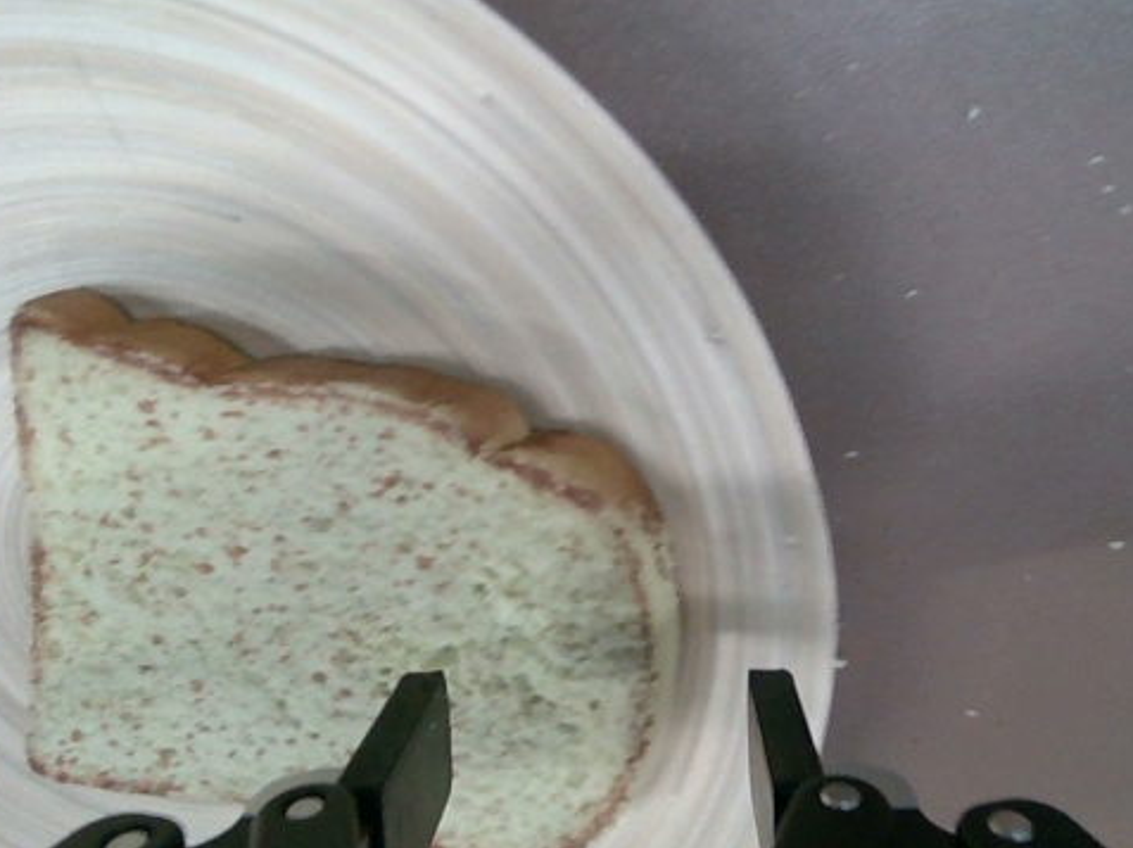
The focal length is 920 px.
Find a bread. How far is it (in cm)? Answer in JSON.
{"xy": [321, 545], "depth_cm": 18.0}
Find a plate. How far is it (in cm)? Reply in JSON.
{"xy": [248, 115], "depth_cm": 17.2}
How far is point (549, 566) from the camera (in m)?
0.177
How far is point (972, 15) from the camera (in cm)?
18.4
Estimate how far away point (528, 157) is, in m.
0.166
